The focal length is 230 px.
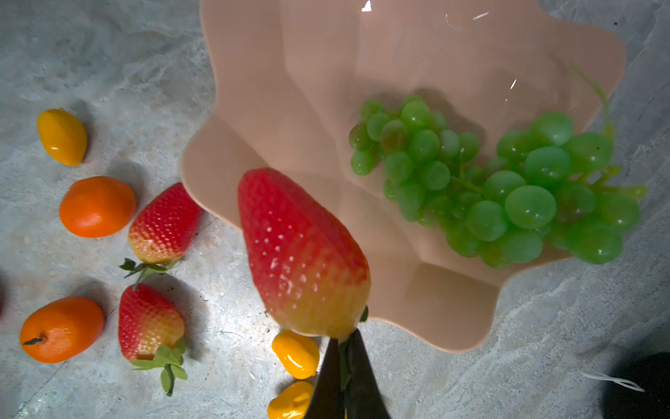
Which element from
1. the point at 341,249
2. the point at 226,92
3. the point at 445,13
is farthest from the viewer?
the point at 445,13

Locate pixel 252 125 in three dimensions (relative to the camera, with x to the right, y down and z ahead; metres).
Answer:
(-0.062, -0.053, 0.164)

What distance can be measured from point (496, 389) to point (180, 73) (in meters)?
0.367

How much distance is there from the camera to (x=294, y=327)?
0.079 meters

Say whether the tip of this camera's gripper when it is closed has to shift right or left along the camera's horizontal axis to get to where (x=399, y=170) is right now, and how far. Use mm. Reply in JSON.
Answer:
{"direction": "right", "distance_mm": 36}

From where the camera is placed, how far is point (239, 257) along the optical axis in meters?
0.197

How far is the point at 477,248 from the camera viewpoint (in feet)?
0.439

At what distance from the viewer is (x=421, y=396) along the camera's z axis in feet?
0.661

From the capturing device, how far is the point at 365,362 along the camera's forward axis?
0.244 feet

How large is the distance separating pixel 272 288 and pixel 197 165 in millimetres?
97

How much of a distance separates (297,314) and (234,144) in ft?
0.386

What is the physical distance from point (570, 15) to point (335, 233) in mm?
294

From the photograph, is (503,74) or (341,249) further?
(503,74)

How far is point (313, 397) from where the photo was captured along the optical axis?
6.4cm

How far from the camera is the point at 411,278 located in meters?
0.161

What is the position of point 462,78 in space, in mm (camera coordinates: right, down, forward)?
(94, -94, 183)

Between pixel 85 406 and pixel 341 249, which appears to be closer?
pixel 341 249

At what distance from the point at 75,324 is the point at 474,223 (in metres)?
0.279

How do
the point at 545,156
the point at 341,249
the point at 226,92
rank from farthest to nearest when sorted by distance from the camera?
the point at 226,92
the point at 545,156
the point at 341,249

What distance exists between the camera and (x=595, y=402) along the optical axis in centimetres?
20.6

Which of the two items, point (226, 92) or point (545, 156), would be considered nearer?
point (545, 156)

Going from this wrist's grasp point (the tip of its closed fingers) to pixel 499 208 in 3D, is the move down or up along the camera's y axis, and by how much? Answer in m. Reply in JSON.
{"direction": "up", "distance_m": 0.050}

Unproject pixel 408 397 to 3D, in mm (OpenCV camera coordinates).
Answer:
(58, 151, 201)

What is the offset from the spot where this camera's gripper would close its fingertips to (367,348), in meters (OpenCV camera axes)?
(0.022, 0.061, 0.105)

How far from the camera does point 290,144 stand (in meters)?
0.185

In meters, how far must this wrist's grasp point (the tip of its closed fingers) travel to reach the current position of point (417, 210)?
0.088

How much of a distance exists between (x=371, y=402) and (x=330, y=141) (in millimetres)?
168
